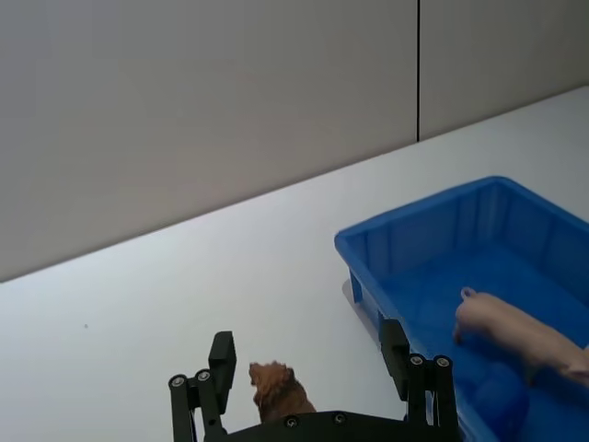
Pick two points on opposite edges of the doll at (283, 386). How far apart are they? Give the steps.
Real size ≈ 2.9 cm
Opposite edges: (254, 393), (300, 383)
Apparent size = sqrt((300 - 254)^2 + (393 - 383)^2) = 47 px
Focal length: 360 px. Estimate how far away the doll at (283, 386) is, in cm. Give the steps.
Distance = focal length * real size / apparent size = 360 * 2.9 / 47 = 22.2 cm
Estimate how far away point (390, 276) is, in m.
0.348
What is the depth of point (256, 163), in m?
0.508
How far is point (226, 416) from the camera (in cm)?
27.9
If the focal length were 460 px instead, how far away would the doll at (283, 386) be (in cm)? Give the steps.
Distance = focal length * real size / apparent size = 460 * 2.9 / 47 = 28.4 cm
